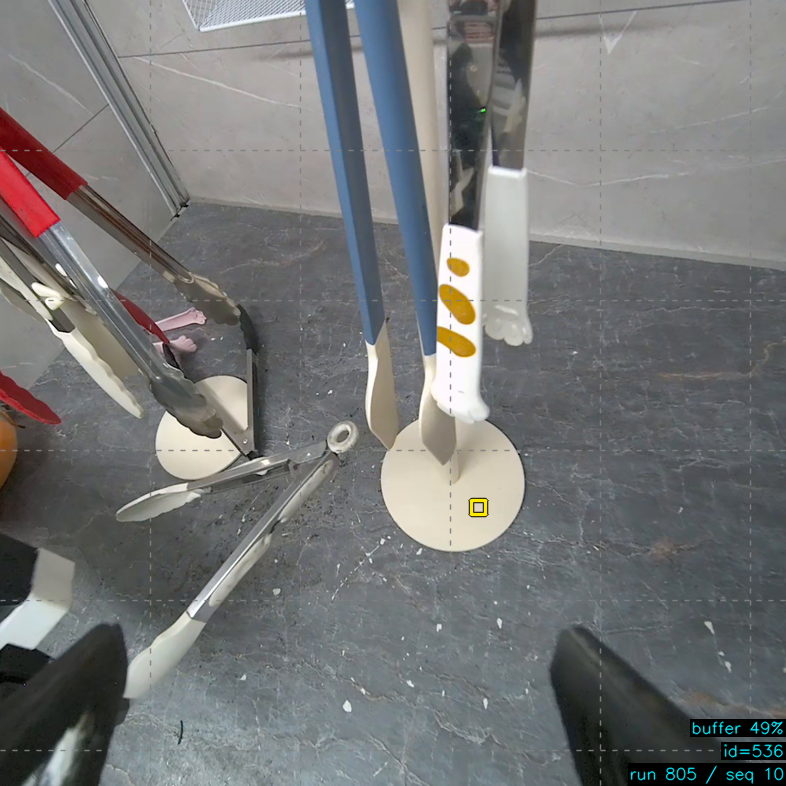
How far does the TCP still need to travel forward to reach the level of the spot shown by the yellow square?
269 millimetres

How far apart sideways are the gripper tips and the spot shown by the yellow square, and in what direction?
right: 124 millimetres

